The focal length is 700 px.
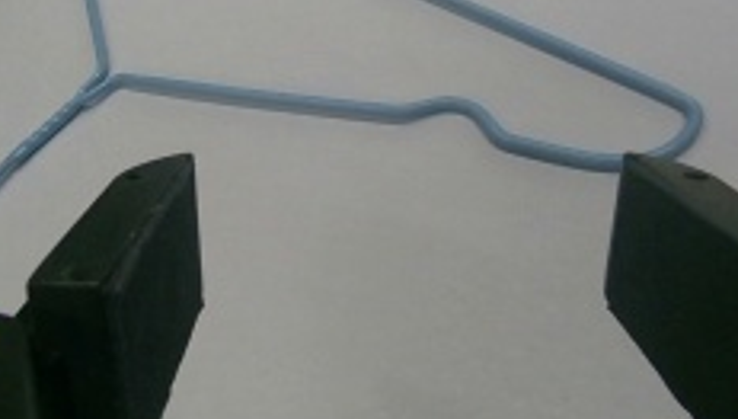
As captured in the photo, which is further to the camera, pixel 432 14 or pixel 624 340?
pixel 432 14

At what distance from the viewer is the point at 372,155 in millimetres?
228

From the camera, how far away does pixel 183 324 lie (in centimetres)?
9.2

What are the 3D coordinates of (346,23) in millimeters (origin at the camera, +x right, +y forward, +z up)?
(-9, 263, 71)

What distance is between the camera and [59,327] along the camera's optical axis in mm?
69

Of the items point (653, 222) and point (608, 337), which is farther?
point (608, 337)

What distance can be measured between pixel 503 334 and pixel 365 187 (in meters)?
0.07

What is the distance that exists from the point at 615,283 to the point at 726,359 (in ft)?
0.09

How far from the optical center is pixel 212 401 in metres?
0.20

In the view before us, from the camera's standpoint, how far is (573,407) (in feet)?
0.57

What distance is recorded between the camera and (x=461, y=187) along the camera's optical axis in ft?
0.70

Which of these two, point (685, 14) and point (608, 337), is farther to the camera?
point (685, 14)

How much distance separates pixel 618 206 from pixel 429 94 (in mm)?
138

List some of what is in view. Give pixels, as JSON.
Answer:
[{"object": "hanger", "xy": [305, 100]}]

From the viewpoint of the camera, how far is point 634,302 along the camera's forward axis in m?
0.10

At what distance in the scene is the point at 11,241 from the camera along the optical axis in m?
0.25

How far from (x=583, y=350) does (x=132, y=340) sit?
134mm

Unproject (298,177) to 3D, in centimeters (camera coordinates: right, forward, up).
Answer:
(-2.4, 23.1, 1.1)
